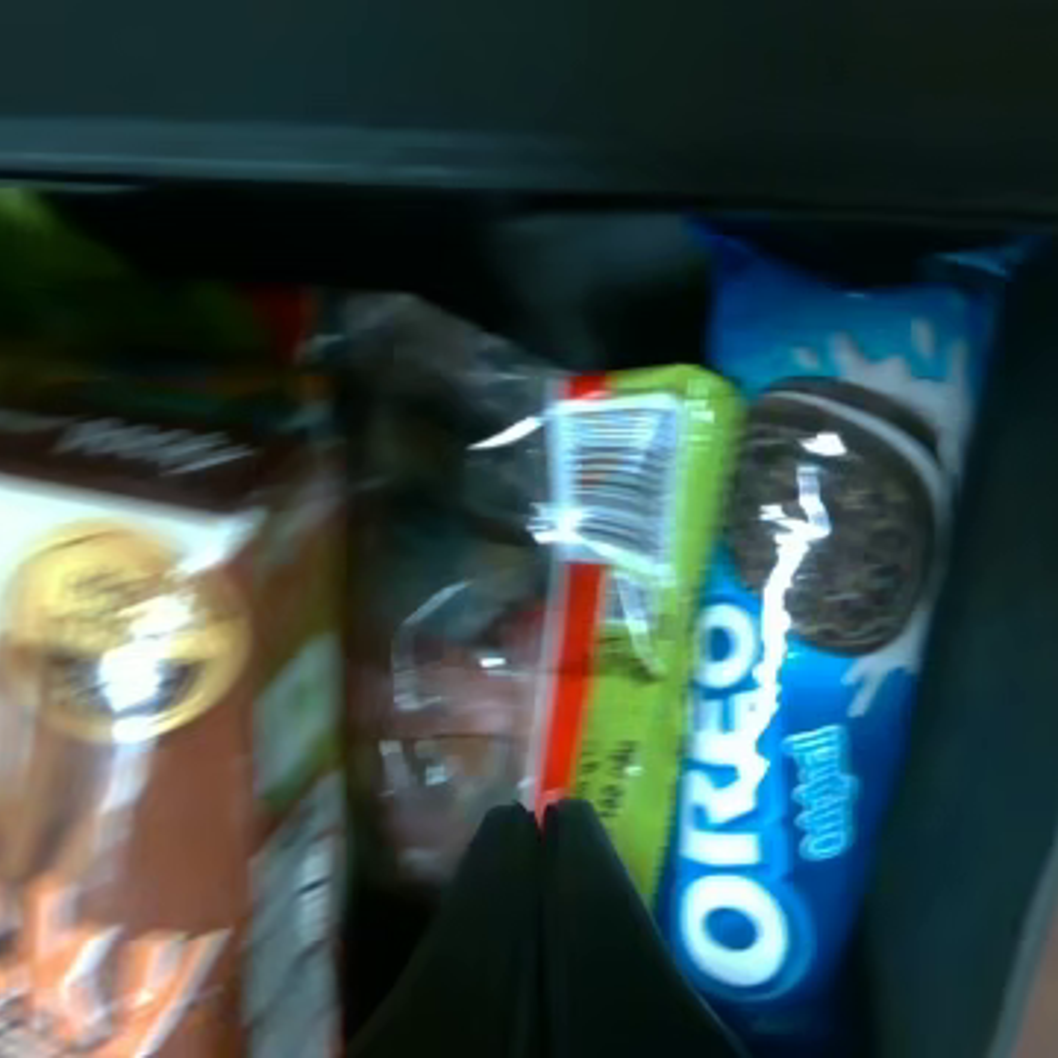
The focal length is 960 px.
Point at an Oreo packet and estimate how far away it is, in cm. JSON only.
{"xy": [850, 365], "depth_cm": 13.4}
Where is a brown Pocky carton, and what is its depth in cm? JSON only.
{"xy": [1, 598], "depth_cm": 10.6}
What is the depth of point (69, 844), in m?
0.119
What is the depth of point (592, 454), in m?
0.165
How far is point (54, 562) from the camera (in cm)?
10.4
